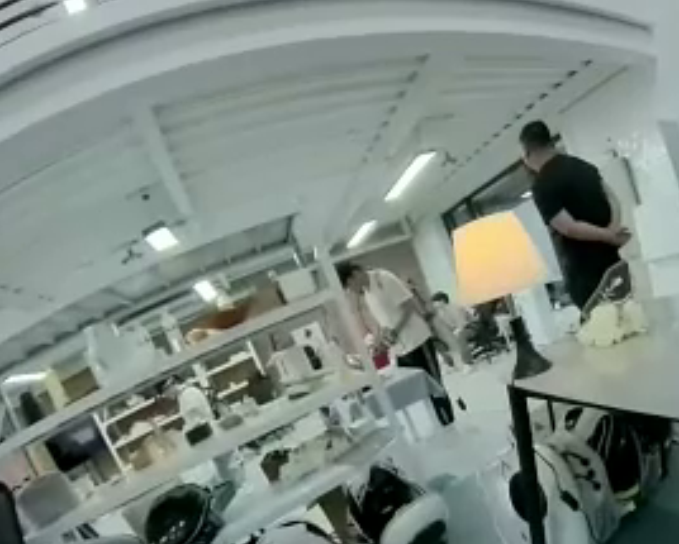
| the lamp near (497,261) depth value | 75.0 centimeters |
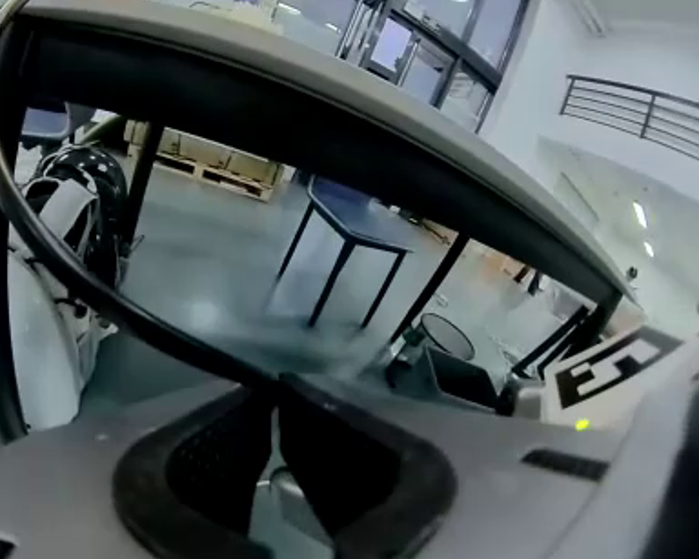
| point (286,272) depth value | 135.5 centimeters |
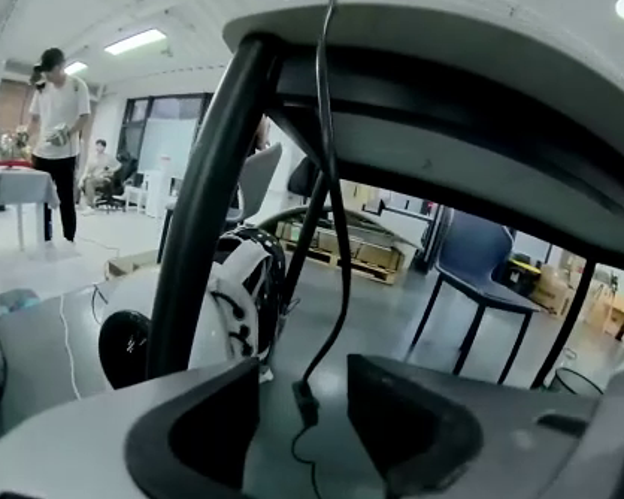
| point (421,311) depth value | 154.8 centimeters |
